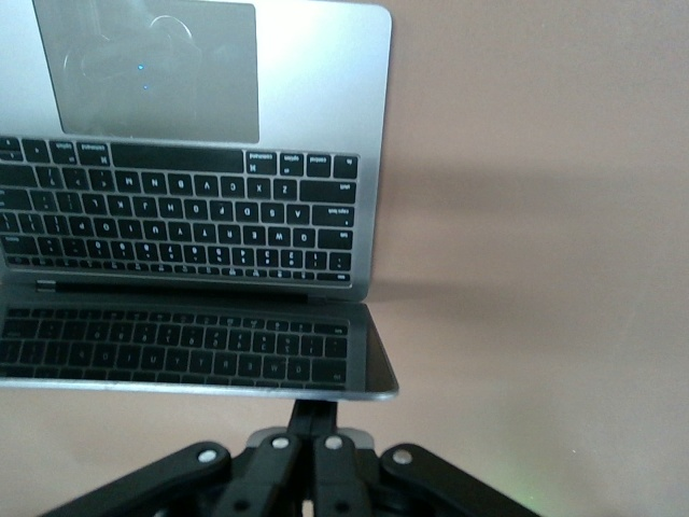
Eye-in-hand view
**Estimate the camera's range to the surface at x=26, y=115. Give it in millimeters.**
281 millimeters

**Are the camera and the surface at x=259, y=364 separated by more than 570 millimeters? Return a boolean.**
false

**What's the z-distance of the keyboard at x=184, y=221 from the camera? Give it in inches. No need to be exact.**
12 inches

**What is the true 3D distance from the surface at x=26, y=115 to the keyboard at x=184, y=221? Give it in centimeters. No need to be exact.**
12 centimeters

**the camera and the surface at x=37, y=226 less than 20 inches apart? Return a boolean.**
true

